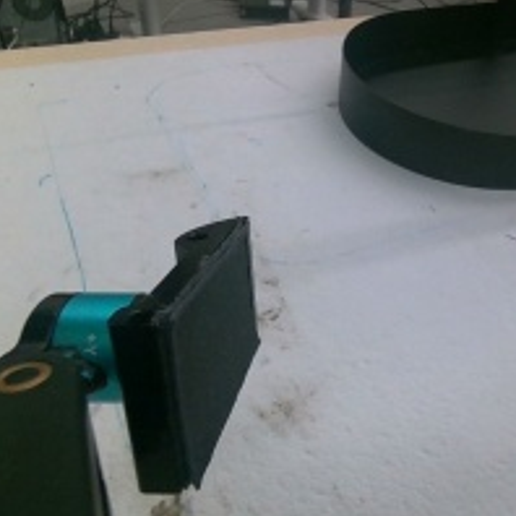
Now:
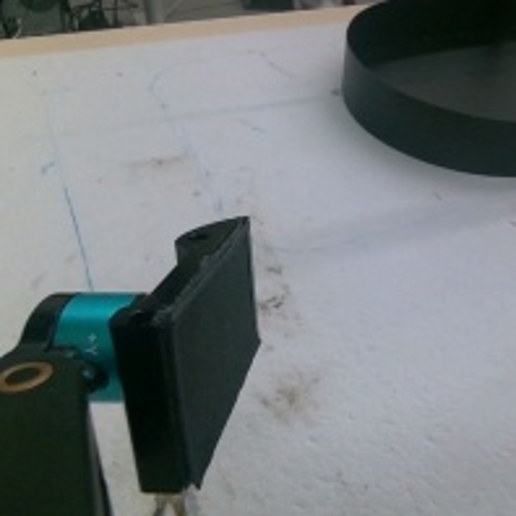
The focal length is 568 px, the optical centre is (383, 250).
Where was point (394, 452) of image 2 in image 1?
[390, 465]
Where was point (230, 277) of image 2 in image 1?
on the gripper
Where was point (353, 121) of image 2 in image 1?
[349, 133]
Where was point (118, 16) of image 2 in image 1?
[114, 26]
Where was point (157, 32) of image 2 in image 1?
[154, 44]
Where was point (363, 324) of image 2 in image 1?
[359, 336]
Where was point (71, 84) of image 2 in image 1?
[68, 96]
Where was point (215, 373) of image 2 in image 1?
on the gripper
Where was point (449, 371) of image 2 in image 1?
[444, 383]
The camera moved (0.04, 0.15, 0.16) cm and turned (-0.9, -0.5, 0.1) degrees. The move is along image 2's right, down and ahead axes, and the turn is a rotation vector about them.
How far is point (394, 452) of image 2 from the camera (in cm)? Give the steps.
Match in image 1: (390, 465)
Lens distortion: small
Without the rotation = (390, 465) rotated by (0.9, 0.5, -0.1) degrees = (395, 455)
Parallax in y = 455 − 452 = 3 px, too small to triangulate
Estimated depth ≈ 16.4 cm
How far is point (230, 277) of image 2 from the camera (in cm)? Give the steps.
Match in image 1: it moves with the camera, so can't triangulate
Estimated depth ≈ 9.4 cm
